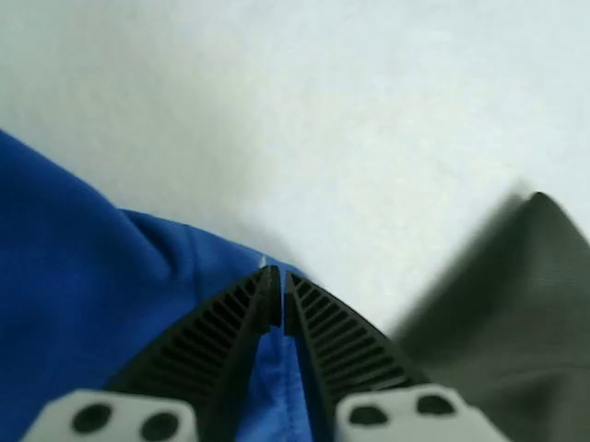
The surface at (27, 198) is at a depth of 13.5 cm.
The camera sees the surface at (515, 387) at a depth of 18.7 cm.
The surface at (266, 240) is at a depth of 16.0 cm.
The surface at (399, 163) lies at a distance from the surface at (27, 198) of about 13.4 cm.
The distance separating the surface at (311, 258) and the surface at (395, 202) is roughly 4.2 cm.
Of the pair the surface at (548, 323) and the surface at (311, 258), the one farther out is the surface at (548, 323).
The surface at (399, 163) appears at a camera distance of 16.8 cm.
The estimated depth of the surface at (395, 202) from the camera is 17.0 cm.
